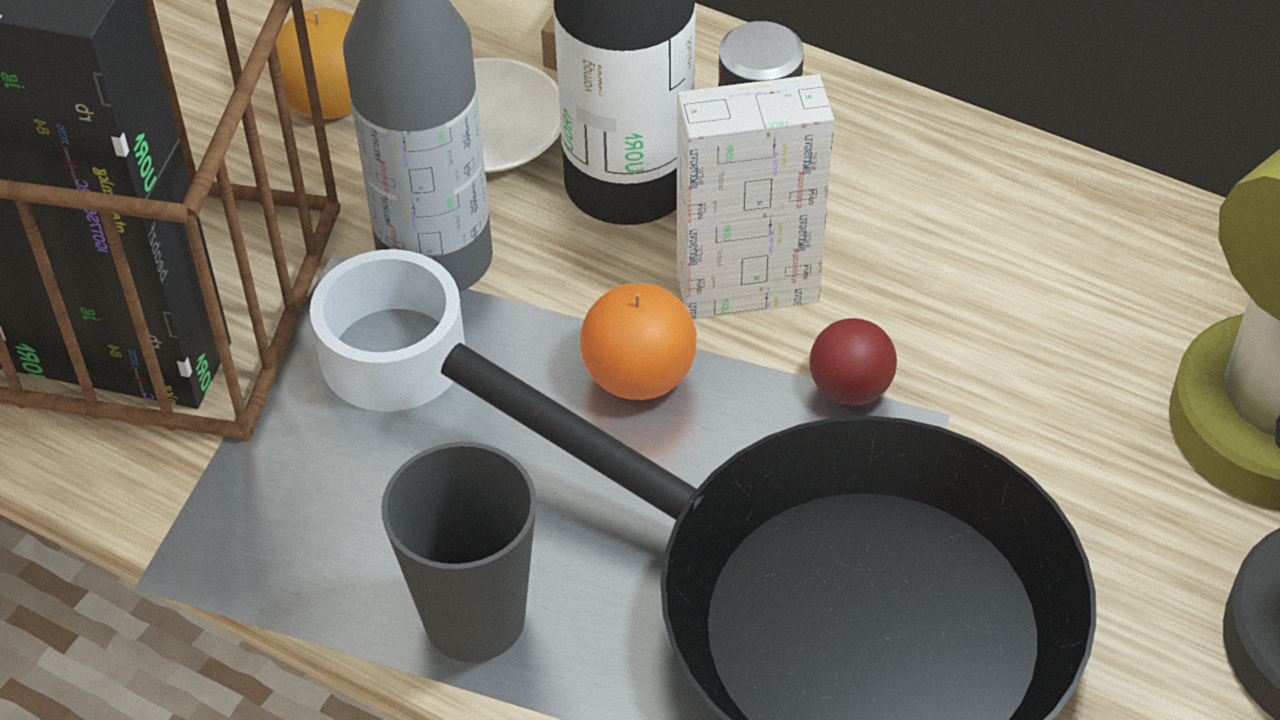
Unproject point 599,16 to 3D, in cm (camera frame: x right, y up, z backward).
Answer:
(-2.4, 20.6, -125.5)

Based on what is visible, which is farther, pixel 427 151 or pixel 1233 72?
pixel 1233 72

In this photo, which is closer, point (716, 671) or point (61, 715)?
point (716, 671)

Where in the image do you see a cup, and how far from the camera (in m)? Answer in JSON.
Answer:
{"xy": [461, 526], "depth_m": 1.183}

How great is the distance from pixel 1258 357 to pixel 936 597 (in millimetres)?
230

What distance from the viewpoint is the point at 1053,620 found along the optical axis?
1.175 metres

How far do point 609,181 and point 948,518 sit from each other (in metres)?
0.318

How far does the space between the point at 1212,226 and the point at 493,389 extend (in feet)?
1.651

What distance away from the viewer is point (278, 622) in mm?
1201

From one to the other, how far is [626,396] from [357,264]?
190 millimetres

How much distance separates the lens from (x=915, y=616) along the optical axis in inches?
46.99

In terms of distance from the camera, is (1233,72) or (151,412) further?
(1233,72)

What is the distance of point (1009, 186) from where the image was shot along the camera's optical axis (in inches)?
55.58

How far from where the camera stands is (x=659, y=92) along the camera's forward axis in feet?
4.290

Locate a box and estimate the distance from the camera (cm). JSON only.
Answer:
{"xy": [752, 194], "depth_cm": 126.0}

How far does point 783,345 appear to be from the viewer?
1327 mm

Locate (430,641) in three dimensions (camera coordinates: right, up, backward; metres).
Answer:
(-0.119, -0.160, -1.191)

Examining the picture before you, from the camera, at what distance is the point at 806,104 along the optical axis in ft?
4.032

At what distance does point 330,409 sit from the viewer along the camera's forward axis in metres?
1.299
